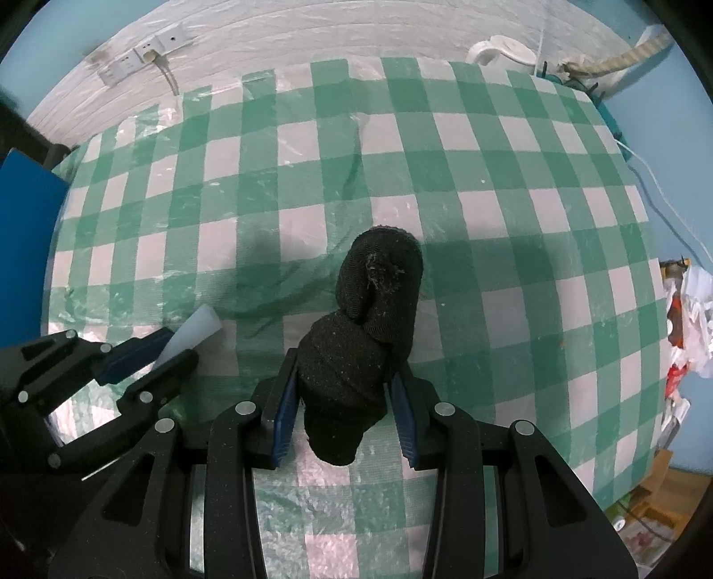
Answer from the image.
Report the depth value at the spot at pixel x=491, y=314. Answer: 15.1 centimetres
The spot at pixel x=448, y=261 — depth? Answer: 16.1 centimetres
How far back from the lens is the spot at pixel x=232, y=270? Answer: 16.7 centimetres
Work out how far the spot at pixel x=157, y=283 is from the camera's viewpoint. Answer: 16.6 centimetres
Please tell me the depth of the spot at pixel x=187, y=435 as seen from the camera. Answer: 6.3 centimetres
Could you work out the distance between the spot at pixel x=232, y=270 and the spot at pixel x=491, y=314? Answer: 16.5 centimetres
Tell me the distance between the spot at pixel x=157, y=283 and the spot at pixel x=448, y=261. Answer: 20.0 centimetres
Looking at this photo, would you say the spot at pixel x=433, y=459 is nearer to the camera than the spot at pixel x=311, y=430? Answer: Yes
